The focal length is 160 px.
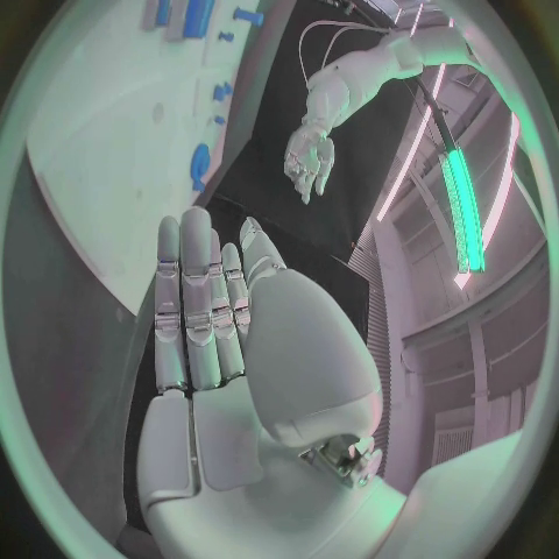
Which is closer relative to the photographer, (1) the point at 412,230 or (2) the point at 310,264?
(2) the point at 310,264

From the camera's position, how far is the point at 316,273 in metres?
1.057

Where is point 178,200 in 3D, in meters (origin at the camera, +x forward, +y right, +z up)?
(0.245, -0.173, 0.115)

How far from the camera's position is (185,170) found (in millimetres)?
227

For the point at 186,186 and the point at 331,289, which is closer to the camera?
the point at 186,186

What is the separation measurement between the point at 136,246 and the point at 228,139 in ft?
1.160

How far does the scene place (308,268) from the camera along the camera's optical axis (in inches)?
40.94

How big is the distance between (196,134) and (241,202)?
0.797 metres

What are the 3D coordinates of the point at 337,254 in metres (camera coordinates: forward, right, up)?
(1.164, 0.499, 0.153)

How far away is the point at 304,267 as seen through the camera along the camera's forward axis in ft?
3.390

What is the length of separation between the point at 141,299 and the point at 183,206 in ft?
0.532

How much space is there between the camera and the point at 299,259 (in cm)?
103.6

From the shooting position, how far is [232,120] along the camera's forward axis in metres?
0.327

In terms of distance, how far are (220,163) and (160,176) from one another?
0.278 metres

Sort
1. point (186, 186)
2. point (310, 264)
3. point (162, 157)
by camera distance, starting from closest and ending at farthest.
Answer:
point (162, 157)
point (186, 186)
point (310, 264)

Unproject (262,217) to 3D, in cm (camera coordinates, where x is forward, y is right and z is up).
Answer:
(101.2, -7.0, 32.8)

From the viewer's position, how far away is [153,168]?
140mm

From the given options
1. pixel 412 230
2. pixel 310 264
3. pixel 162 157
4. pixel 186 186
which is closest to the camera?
pixel 162 157

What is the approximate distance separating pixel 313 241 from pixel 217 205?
69.4 cm

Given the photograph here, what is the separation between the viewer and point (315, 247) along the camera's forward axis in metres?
1.117

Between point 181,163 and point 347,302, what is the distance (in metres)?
1.159

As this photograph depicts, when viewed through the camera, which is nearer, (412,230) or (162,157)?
(162,157)

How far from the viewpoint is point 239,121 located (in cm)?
38.3
